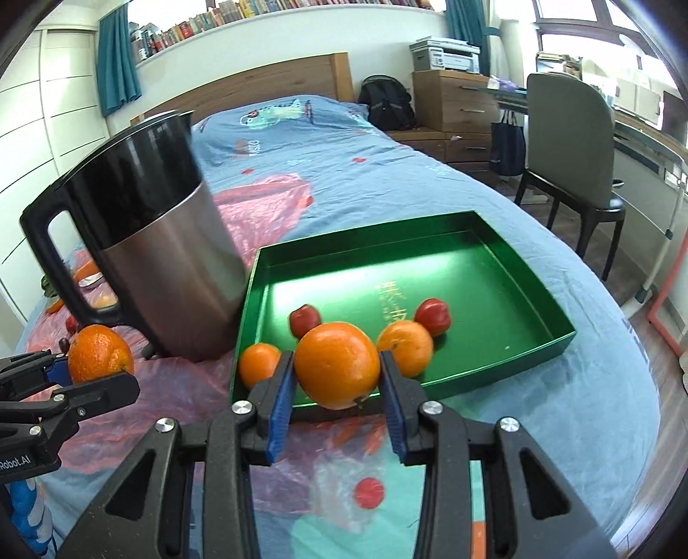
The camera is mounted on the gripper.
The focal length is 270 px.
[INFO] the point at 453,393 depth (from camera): 17.7 cm
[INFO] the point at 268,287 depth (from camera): 31.6 cm
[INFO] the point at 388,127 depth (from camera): 138.9 cm
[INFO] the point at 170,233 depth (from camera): 17.7 cm
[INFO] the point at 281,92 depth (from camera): 131.1 cm
